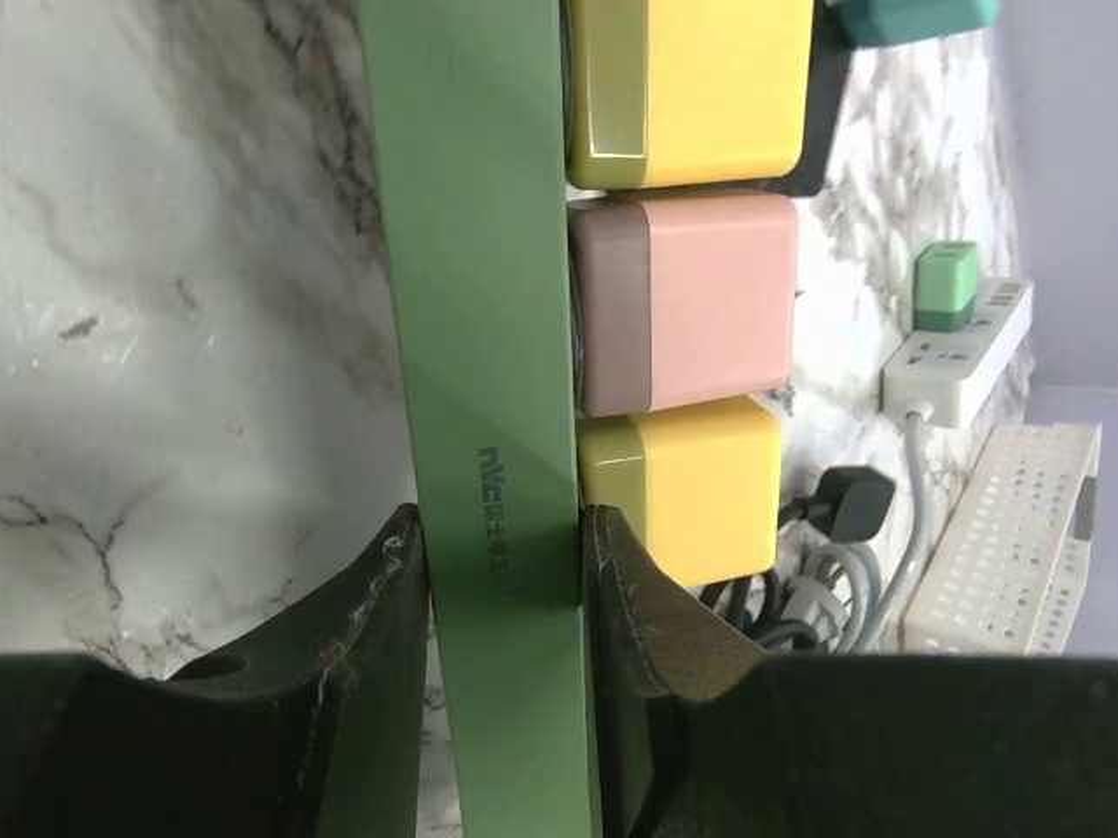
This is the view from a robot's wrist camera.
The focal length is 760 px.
**To push the green plug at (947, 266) off the farther of the photo's left and right edges, which side of it do I poke, left or right?**
Right

**Someone sees this photo directly on a screen. Which half, right or left, should they look at to find the white power strip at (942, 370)?**
Right

**In photo terms, if a rope tied to the green plug is pulled leftwards, does the green plug move away from the centre or toward the centre?**
Toward the centre

